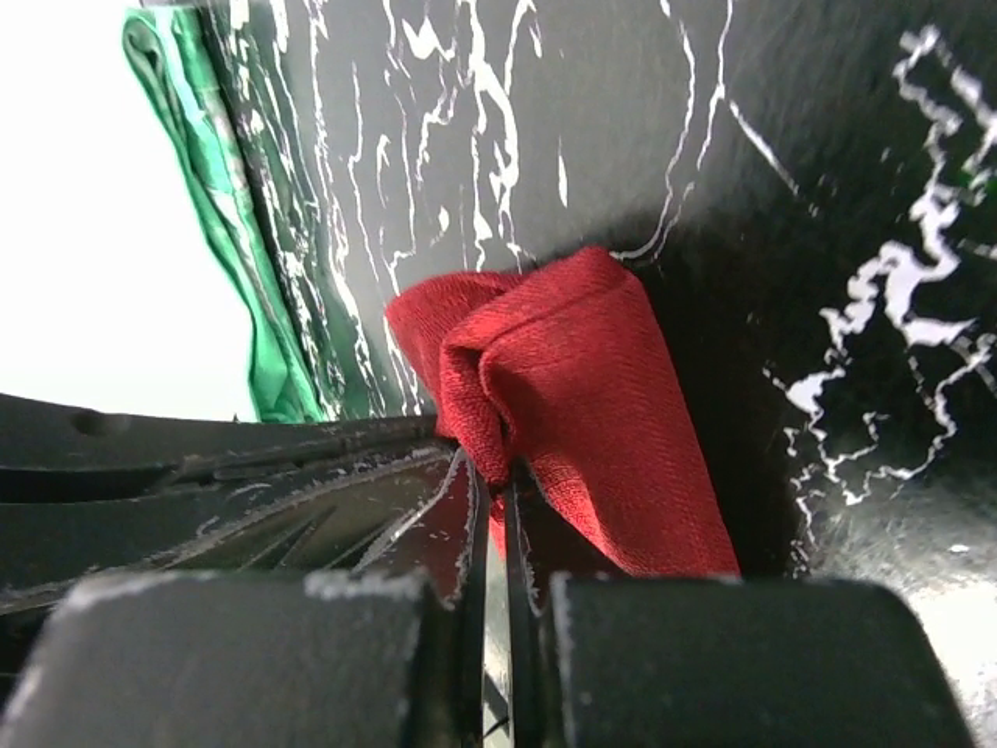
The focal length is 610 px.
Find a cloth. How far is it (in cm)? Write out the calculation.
Pixel: (546, 366)
Edge pixels: (475, 464), (679, 392)
Size in pixels = √((679 − 475)² + (464 − 392)²) = 216 px
Physical size ≈ 4.3 cm
Distance = focal length × physical size / size in pixels = 610 × 4.3 / 216 = 12.1 cm
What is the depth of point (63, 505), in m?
0.11
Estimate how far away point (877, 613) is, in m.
0.03
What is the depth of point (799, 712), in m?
0.03
